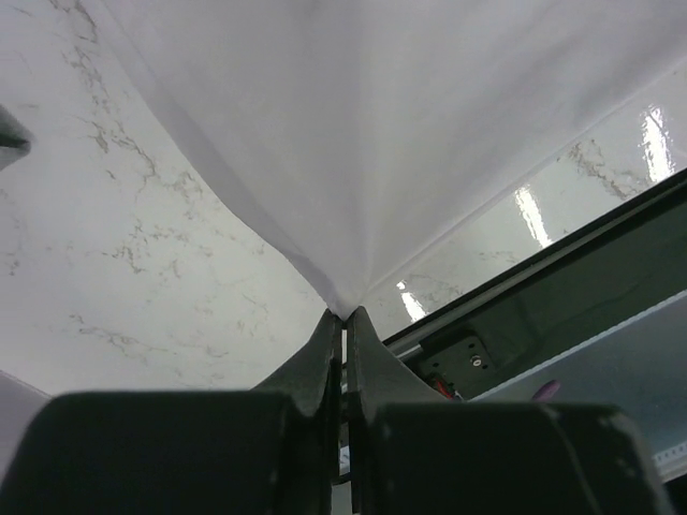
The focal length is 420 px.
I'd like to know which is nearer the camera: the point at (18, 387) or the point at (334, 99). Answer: point at (334, 99)
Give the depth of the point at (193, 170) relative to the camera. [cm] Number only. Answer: 28.3
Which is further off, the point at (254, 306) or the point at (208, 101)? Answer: point at (254, 306)
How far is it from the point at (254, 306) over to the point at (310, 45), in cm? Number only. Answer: 20.9
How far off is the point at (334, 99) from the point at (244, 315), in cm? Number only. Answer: 19.9
